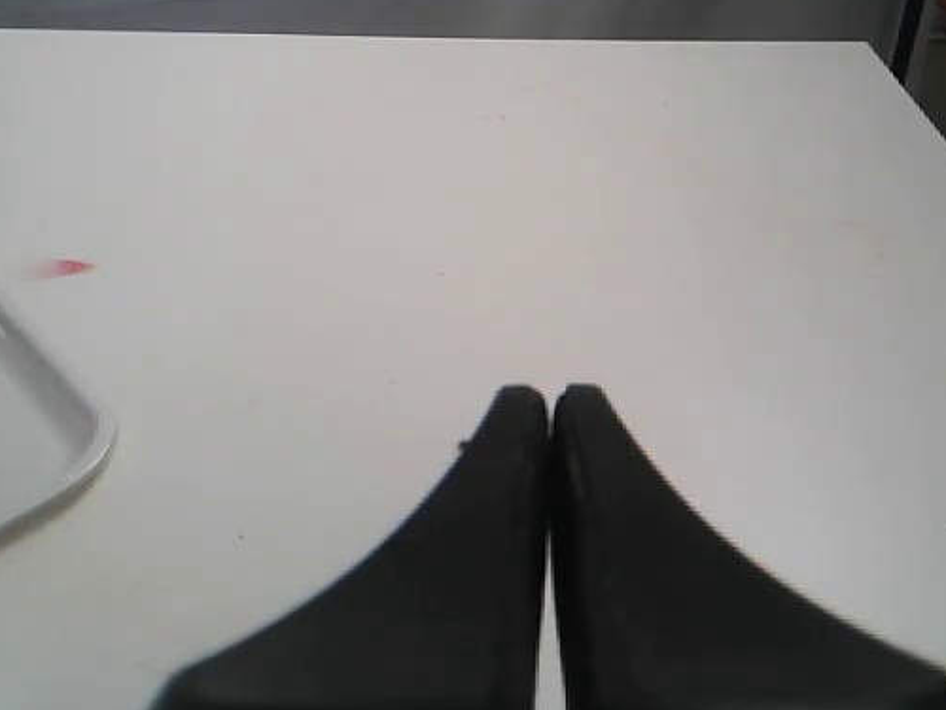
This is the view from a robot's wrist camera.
The distance separating the red drop seen at column 63, row 267 from the fingertips is 426 millimetres.
The side-to-side move that centers the gripper on the tray seen at column 6, row 432 is 211 millimetres to the left.
The axial distance from the jaws to the tray seen at column 6, row 432 is 231 millimetres.
